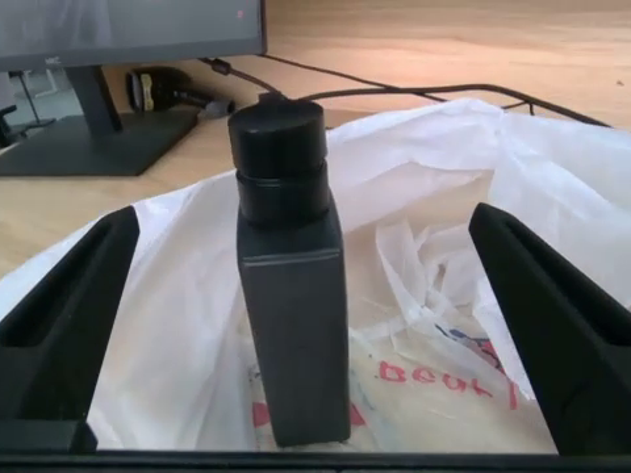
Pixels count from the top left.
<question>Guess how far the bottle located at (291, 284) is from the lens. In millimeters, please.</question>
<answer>about 134mm</answer>
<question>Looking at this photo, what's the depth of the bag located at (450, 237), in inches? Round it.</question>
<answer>about 11in</answer>
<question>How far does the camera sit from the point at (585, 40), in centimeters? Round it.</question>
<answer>about 42cm</answer>
